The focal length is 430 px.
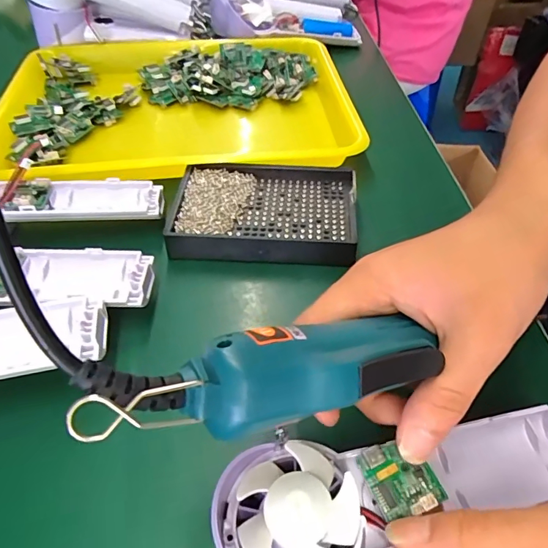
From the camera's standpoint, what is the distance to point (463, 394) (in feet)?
0.573

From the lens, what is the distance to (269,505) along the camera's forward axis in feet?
0.548

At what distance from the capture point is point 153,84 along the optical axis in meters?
0.471

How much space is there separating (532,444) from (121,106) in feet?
1.448

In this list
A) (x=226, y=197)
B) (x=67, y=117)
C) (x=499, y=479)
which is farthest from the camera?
(x=67, y=117)

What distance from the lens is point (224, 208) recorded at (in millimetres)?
331

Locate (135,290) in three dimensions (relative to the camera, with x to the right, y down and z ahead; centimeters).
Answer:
(-8.4, 1.0, 27.0)

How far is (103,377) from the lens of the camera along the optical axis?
13.5 cm

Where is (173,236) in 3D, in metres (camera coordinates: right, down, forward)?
(-0.069, -0.026, 0.305)

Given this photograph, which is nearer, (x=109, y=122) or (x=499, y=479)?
(x=499, y=479)

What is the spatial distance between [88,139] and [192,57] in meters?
0.160

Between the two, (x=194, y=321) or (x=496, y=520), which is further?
(x=194, y=321)

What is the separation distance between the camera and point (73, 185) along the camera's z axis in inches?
13.33

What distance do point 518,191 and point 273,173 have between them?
19.8cm

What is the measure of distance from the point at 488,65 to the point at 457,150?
0.821m

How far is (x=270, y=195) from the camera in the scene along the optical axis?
0.347 meters

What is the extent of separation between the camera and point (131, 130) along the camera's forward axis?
0.436 meters

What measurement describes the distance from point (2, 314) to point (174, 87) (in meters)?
0.296

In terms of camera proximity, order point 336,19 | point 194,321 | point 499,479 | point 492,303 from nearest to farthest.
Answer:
point 492,303 < point 499,479 < point 194,321 < point 336,19

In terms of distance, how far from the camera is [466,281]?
18.2 centimetres

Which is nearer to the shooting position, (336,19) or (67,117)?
(67,117)

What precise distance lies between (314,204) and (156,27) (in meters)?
0.329

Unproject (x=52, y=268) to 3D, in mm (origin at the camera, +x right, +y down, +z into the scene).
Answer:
(-142, -4, 287)
